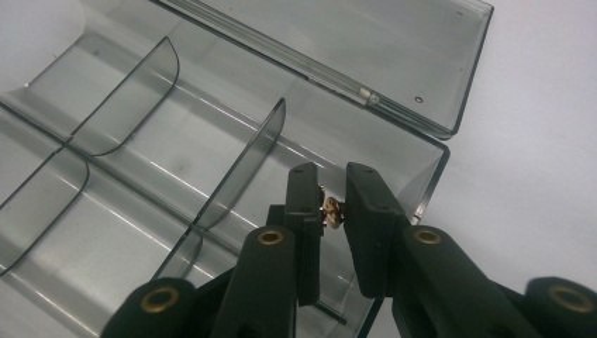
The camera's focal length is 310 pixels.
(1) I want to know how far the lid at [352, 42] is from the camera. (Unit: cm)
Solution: 16.0
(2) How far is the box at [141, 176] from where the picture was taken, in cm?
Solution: 13.2
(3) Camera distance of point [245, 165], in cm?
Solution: 11.8
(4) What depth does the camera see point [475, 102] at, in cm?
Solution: 15.5
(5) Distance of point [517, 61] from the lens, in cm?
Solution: 16.5
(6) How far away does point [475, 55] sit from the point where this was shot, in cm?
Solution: 15.8
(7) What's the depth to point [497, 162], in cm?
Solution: 14.4
